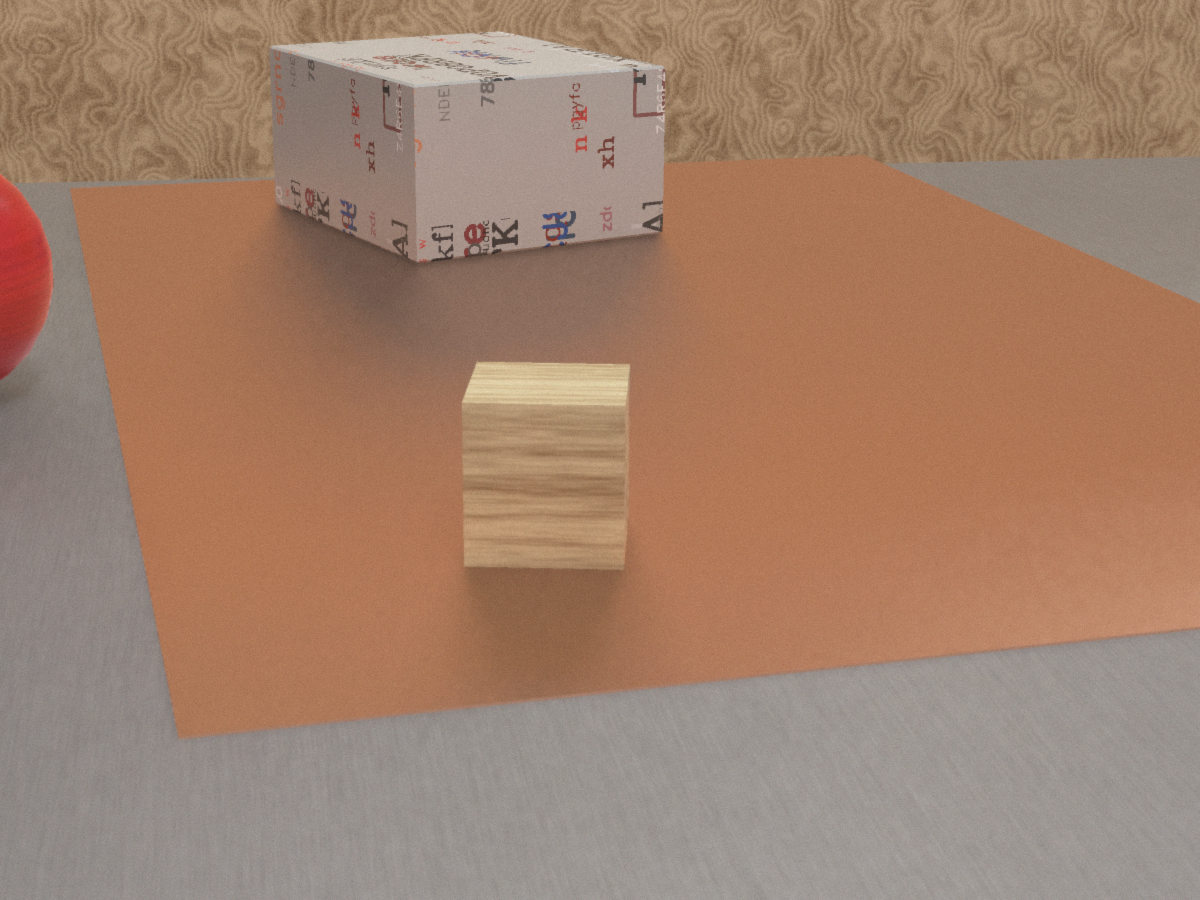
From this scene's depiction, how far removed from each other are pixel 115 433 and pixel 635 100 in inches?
10.05

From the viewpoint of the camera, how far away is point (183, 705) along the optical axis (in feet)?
1.14

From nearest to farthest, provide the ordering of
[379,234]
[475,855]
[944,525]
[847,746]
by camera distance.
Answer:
[475,855] < [847,746] < [944,525] < [379,234]

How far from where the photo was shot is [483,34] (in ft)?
2.51

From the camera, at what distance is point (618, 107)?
0.68 metres

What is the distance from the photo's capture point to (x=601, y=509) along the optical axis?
0.40m

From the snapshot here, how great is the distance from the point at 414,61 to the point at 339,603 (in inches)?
13.43

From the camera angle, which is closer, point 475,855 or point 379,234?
point 475,855

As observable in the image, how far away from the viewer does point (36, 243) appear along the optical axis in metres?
0.50

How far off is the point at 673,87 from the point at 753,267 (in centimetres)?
33.9

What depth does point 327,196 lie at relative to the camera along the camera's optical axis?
2.322 feet

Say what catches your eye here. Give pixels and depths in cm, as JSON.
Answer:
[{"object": "box", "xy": [468, 142], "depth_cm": 65.6}]

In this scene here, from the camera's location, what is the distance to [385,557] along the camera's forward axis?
41.2 centimetres

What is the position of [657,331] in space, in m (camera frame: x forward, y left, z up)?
(0.581, -0.016, 0.033)

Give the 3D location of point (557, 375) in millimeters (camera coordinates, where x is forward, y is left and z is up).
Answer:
(416, 8, 15)

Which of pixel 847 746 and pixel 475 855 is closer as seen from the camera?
pixel 475 855

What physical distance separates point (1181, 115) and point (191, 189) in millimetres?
503

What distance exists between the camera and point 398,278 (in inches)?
25.17
